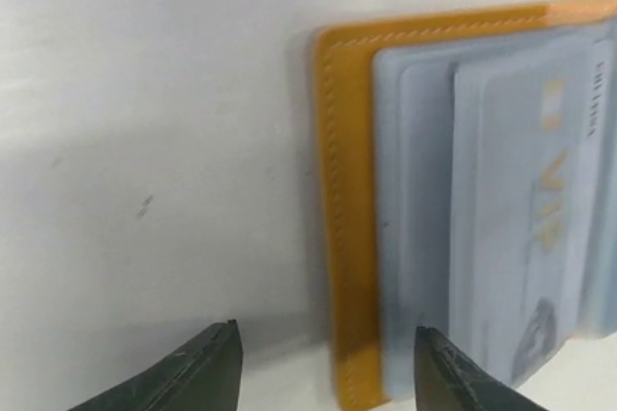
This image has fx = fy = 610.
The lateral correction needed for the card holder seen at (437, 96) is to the right.
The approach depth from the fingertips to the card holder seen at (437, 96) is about 32 millimeters.
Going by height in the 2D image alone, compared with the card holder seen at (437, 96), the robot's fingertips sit lower.
